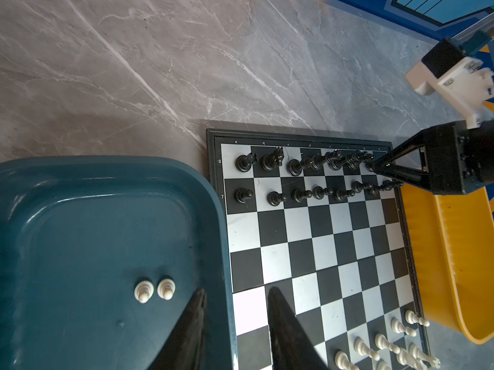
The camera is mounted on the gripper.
Which side of the white pawn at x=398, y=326 is its near side to the gripper, left or right, as the camera sees it?

left

When the gripper slides sideways to push the white pawn, which side of the gripper leads, left or right, from the camera's view?

right

